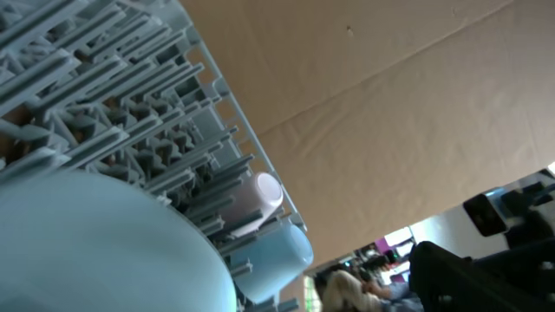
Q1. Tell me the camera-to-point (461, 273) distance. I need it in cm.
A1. Approximately 7.3 centimeters

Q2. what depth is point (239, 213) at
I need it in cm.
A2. Approximately 38.4 centimeters

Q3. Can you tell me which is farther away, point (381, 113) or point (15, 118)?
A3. Point (381, 113)

